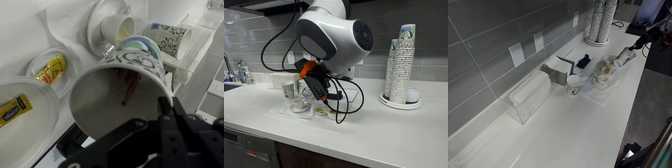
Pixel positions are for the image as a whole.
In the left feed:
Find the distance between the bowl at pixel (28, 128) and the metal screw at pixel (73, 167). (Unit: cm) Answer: Estimated: 25.6 cm.
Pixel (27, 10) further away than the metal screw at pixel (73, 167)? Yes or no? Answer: Yes
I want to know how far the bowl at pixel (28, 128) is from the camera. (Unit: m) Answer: 0.316 m.
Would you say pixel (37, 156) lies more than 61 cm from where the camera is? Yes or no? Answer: No
